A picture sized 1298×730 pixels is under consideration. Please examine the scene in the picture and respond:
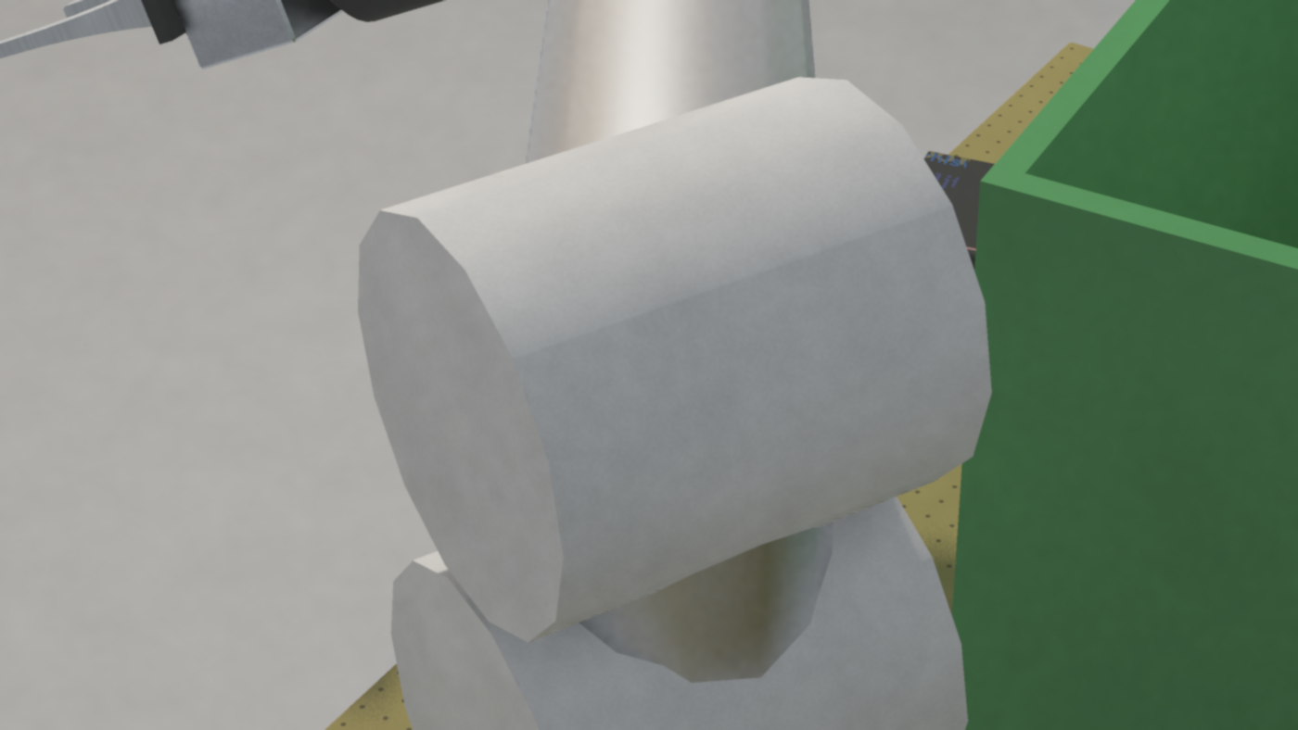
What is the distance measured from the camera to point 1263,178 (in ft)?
2.907

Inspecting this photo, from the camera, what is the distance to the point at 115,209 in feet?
8.098

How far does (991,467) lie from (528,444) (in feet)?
0.825

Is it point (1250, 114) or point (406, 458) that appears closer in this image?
point (406, 458)

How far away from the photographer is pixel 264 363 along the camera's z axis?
7.458 ft

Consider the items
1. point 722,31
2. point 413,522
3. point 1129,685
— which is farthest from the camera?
point 413,522

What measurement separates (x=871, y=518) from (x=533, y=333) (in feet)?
0.385

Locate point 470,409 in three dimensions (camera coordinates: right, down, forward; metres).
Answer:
(-0.034, 0.008, 0.504)

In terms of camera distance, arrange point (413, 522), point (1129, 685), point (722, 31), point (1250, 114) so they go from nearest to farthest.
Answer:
point (722, 31) < point (1129, 685) < point (1250, 114) < point (413, 522)

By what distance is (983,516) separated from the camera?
2.357ft

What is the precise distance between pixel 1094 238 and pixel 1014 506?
0.300 ft

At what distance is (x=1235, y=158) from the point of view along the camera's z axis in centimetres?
84.5

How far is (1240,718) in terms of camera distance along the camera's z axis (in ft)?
2.332

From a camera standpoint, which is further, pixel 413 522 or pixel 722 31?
pixel 413 522

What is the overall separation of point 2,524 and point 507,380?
170.2 cm

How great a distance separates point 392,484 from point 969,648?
1423mm

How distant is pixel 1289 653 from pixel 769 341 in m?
0.254

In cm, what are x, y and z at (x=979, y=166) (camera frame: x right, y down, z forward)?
(12.5, -7.5, 101.8)

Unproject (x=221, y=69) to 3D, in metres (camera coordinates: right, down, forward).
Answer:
(-0.426, -0.295, 2.670)

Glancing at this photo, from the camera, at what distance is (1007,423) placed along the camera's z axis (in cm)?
69.6

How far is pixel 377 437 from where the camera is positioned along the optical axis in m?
2.189

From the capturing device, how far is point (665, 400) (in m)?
0.486
